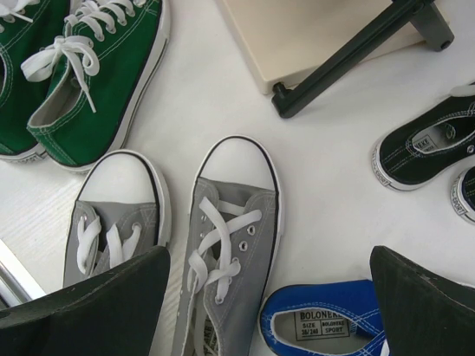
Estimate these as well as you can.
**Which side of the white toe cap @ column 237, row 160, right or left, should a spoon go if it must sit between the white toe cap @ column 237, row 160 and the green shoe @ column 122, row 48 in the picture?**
left

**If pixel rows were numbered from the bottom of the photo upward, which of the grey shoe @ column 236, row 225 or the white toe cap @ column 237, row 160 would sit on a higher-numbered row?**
the white toe cap

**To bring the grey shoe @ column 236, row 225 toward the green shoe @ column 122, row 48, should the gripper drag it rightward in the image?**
no

